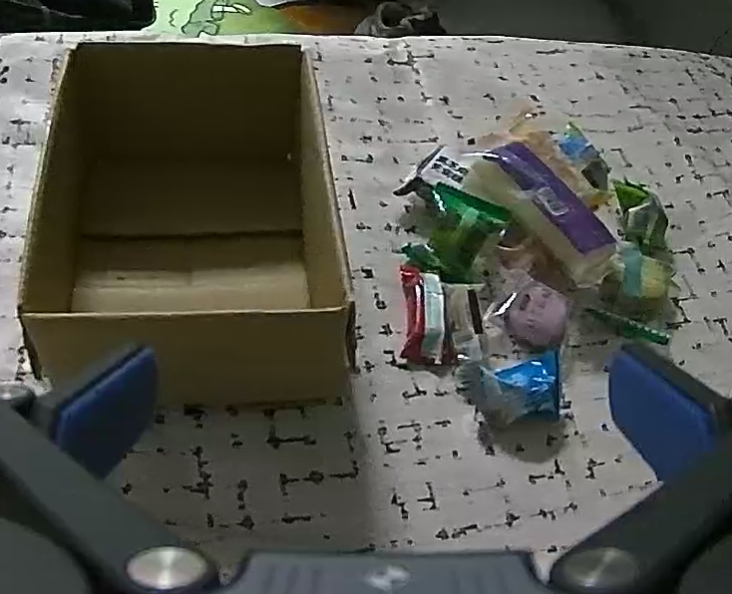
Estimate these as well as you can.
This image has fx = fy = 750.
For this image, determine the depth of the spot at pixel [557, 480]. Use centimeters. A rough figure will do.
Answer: Approximately 42 cm.
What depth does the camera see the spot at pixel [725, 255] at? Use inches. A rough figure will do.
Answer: Approximately 22 in.
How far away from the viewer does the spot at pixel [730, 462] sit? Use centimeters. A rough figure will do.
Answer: Approximately 8 cm.
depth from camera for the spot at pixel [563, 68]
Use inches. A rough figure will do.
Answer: Approximately 26 in.
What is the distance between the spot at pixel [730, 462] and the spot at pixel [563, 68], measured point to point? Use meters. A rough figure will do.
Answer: Approximately 0.64 m.
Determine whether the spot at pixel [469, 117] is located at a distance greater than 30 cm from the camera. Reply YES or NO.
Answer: YES.
